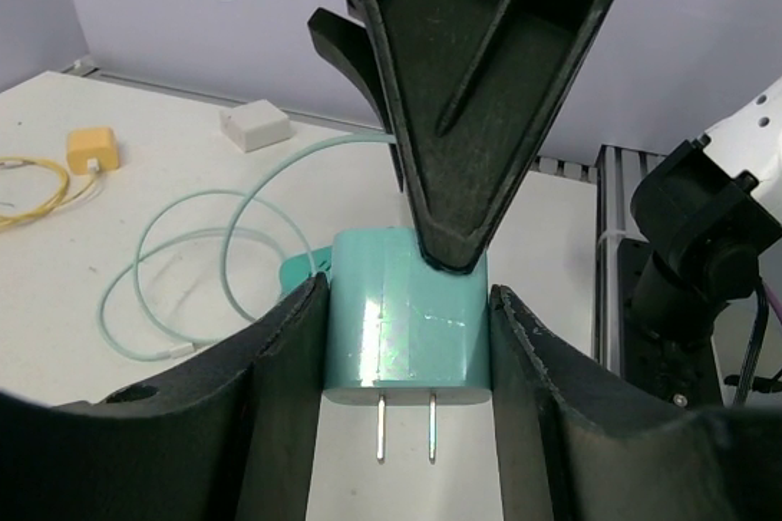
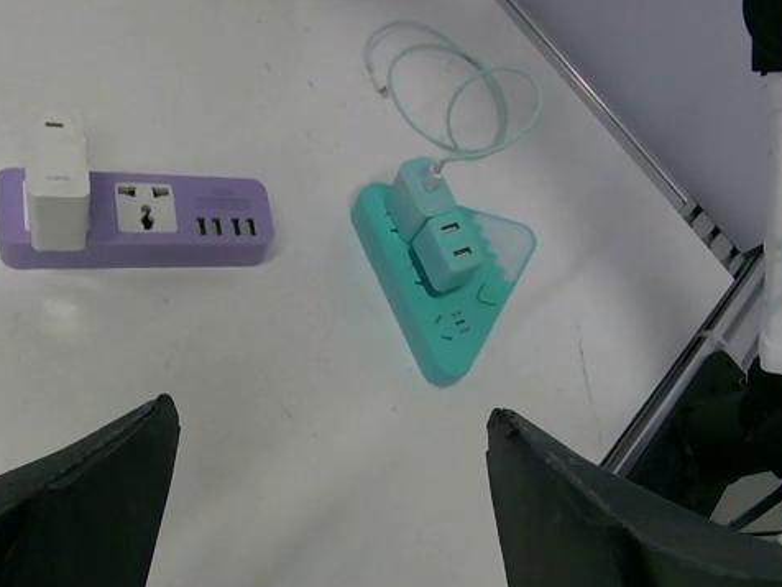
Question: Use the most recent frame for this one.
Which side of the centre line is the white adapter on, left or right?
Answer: Left.

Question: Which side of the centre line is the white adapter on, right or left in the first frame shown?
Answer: Left.

